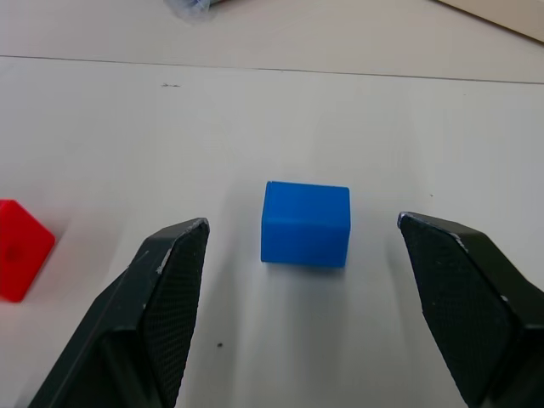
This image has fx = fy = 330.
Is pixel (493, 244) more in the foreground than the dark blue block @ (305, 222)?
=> Yep.
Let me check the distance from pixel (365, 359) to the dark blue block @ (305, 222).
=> I get 4.7 cm.
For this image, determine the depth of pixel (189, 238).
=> That's 8.1 cm.
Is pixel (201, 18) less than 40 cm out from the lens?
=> Yep.
